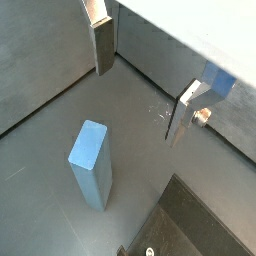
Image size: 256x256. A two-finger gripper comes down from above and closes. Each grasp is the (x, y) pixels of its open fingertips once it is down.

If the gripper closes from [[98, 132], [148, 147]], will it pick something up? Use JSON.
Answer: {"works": false, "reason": "slips"}

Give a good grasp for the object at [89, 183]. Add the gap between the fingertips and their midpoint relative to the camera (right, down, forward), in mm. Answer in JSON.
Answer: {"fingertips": [[68, 153], [119, 173]], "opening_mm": 63, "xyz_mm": [-36, 29, 178]}

